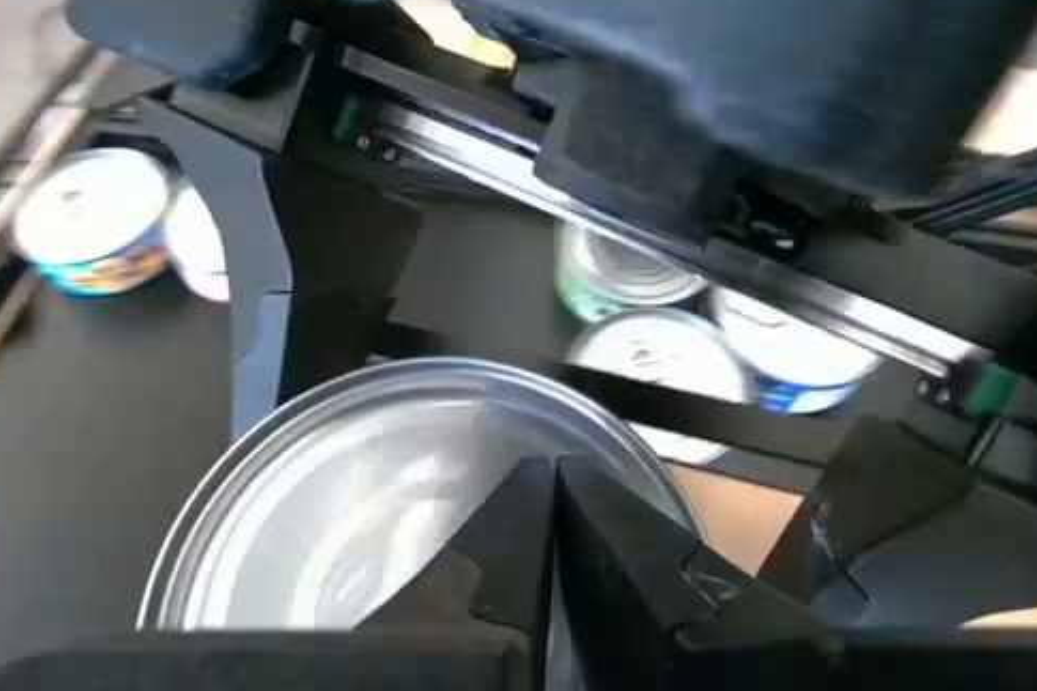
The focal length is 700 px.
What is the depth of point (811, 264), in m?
0.10
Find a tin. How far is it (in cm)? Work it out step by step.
Location: (88, 217)
Opposite edges: (16, 221), (159, 221)
Apparent span = 159 − 16 = 143 px
Actual span ≈ 8.1 cm
Depth = focal length × actual span ÷ apparent span = 700 × 8.1 ÷ 143 = 39.7 cm
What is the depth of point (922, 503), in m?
0.09
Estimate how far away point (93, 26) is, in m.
0.11
